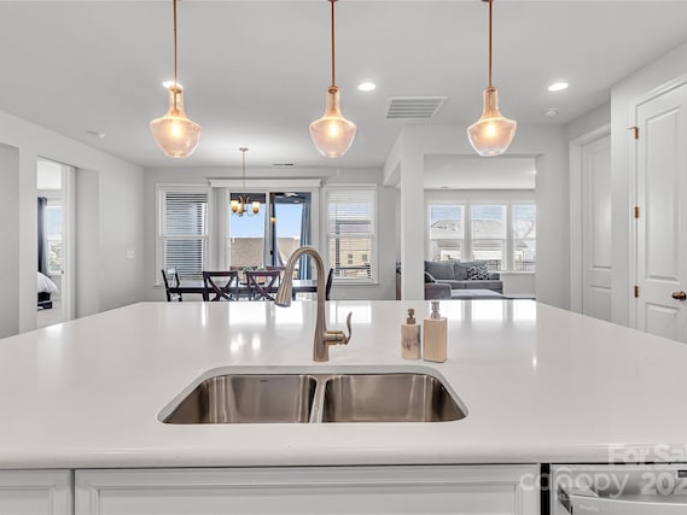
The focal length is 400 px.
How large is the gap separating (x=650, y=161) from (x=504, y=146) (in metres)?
1.56

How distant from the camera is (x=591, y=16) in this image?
2.33 metres

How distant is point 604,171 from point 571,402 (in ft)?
12.9

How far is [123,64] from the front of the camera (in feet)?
9.63

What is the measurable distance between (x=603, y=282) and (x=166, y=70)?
4290 mm

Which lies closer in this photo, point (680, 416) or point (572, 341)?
point (680, 416)

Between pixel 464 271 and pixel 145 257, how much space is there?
20.1 ft

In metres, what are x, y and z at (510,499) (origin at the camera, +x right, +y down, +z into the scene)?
(0.27, 0.39, 0.64)

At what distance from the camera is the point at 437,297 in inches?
229

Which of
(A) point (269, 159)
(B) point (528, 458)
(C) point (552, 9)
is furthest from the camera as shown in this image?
(A) point (269, 159)

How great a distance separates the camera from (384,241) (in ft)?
22.4

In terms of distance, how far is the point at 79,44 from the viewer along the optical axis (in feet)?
8.65

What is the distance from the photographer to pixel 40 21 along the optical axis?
2379 millimetres

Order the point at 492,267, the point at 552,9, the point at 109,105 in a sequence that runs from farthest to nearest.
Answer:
the point at 492,267, the point at 109,105, the point at 552,9

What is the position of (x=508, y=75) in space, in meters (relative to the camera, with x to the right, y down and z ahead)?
(1.30, -1.44, 3.15)

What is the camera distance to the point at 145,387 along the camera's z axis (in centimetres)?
87

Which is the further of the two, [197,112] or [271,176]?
[271,176]

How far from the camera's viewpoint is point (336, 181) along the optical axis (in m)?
6.79

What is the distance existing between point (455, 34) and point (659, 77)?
5.19 ft

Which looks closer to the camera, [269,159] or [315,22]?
[315,22]

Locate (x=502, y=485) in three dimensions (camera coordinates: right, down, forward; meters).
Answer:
(0.25, 0.36, 0.63)

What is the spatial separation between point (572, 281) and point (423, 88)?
8.60ft

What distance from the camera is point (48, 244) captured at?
8.74 meters
